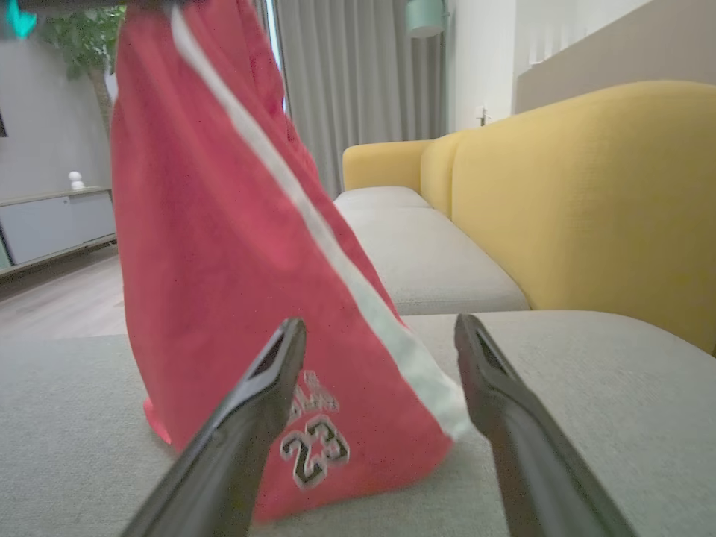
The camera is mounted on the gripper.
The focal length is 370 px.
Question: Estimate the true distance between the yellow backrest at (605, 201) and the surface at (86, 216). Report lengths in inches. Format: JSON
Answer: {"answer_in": 121.5}

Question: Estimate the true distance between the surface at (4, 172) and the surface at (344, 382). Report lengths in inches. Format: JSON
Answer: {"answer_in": 129.2}

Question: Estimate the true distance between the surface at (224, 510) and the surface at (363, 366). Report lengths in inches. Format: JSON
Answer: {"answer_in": 5.7}

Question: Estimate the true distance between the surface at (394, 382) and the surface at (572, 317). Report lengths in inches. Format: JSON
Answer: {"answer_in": 15.5}

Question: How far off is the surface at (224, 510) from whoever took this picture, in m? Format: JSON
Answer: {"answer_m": 0.063}

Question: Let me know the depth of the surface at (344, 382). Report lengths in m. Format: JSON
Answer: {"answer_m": 0.206}

